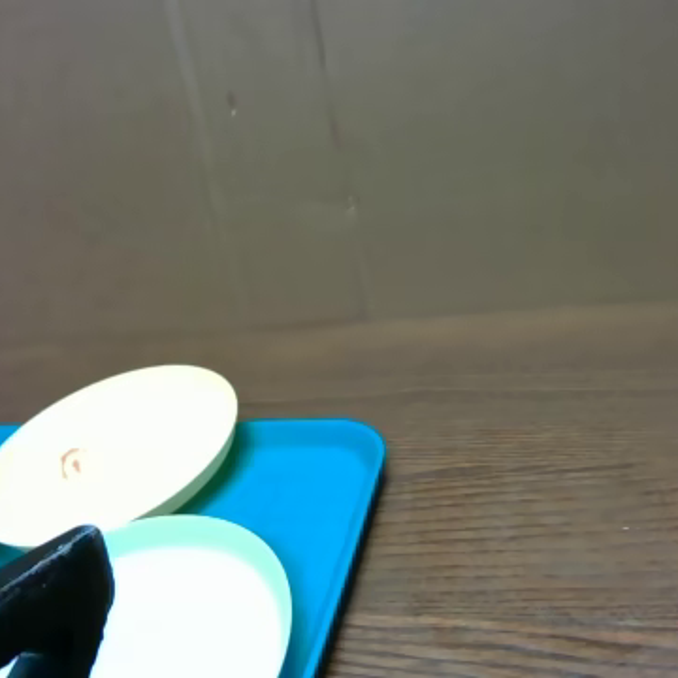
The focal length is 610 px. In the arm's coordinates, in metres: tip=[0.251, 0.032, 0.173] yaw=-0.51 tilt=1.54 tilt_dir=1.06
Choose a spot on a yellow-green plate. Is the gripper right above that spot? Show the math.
Yellow-green plate: pixel (112, 443)
Where the gripper would land: below the image
Offset right in the image ≈ -0.253 m
Offset up in the image ≈ 0.317 m
Image right, in the arm's axes = (cos(yaw), sin(yaw)) = (cos(-0.51), sin(-0.51)) = (0.873, -0.488)
Image up, in the arm's axes = (-sin(yaw), cos(yaw)) = (0.488, 0.873)
Move = offset right · image right + offset up · image up = -0.253 · (0.873, -0.488) + 0.317 · (0.488, 0.873) = (-0.066, 0.400) m
Goal = tip + move = (0.251, 0.032) + (-0.066, 0.400) = (0.185, 0.432) m
Distance to move = √((-0.066)² + 0.400²) = 0.405 m
Lined up (within 0.02 m)? 0.405 ≥ 0.02, so no
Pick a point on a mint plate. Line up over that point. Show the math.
Mint plate: pixel (189, 584)
Where the gripper would land: below the image
Offset right in the image ≈ -0.146 m
Offset up in the image ≈ 0.173 m
Image right, in the arm's axes = (cos(yaw), sin(yaw)) = (cos(-0.51), sin(-0.51)) = (0.873, -0.488)
Image up, in the arm's axes = (-sin(yaw), cos(yaw)) = (0.488, 0.873)
Move = offset right · image right + offset up · image up = -0.146 · (0.873, -0.488) + 0.173 · (0.488, 0.873) = (-0.043, 0.222) m
Goal = tip + move = (0.251, 0.032) + (-0.043, 0.222) = (0.208, 0.254) m
Distance to move = √((-0.043)² + 0.222²) = 0.226 m
Lined up before the move (within 0.02 m)? 0.226 ≥ 0.02, so no
